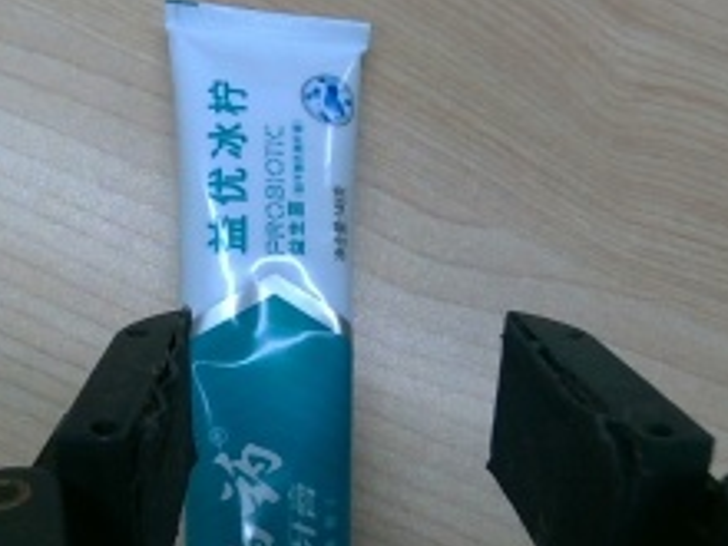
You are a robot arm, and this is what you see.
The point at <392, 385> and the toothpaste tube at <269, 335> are 0.03 meters apart.
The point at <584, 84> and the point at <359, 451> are 0.10 meters apart.
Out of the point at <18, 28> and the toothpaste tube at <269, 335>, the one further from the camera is the point at <18, 28>.
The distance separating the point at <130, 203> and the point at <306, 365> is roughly 0.06 meters.
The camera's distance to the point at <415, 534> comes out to 0.16 meters.
